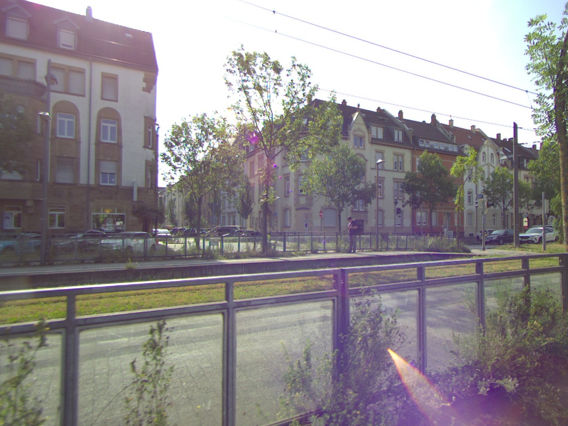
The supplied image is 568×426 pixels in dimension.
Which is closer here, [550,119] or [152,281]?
[550,119]

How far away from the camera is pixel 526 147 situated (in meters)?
69.3

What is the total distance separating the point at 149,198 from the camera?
32792mm

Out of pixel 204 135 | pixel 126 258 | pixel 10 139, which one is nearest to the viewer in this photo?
pixel 126 258

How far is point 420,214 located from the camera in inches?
1869

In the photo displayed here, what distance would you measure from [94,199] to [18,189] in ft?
16.1

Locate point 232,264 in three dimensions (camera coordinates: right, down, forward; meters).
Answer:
(-1.65, 1.61, 11.56)

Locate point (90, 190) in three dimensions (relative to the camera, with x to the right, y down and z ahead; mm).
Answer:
(-15881, -1792, 30286)

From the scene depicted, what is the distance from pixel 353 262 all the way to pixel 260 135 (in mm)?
6131

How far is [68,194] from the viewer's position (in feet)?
97.0

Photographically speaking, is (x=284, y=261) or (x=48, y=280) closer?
(x=48, y=280)

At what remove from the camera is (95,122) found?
100 ft

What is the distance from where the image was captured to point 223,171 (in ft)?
92.3

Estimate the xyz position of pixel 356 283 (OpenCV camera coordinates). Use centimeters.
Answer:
(192, 180, 917)

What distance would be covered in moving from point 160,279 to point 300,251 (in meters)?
6.75

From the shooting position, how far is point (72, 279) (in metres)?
9.65

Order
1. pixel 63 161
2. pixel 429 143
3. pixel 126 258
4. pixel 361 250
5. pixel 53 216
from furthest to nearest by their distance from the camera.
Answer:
pixel 429 143 → pixel 53 216 → pixel 63 161 → pixel 361 250 → pixel 126 258

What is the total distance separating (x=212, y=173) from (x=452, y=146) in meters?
42.1

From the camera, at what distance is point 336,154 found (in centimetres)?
3090

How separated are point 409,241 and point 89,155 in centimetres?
2626

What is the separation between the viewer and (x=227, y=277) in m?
10.1

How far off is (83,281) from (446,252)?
575 inches

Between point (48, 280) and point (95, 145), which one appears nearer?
point (48, 280)
